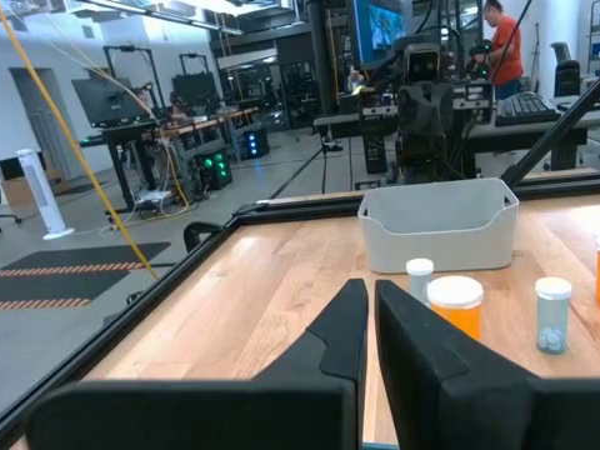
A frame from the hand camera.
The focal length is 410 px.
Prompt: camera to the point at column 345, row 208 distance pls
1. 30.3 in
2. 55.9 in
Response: 1. 30.3 in

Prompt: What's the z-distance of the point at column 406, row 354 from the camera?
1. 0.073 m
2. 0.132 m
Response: 1. 0.073 m

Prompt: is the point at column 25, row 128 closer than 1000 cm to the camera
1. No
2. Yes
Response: 2. Yes

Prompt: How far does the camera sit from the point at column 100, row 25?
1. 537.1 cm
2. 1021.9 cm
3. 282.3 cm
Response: 1. 537.1 cm

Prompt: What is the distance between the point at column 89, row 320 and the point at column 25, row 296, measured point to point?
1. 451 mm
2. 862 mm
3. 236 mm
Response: 2. 862 mm

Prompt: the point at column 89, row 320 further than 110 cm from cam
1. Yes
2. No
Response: 1. Yes

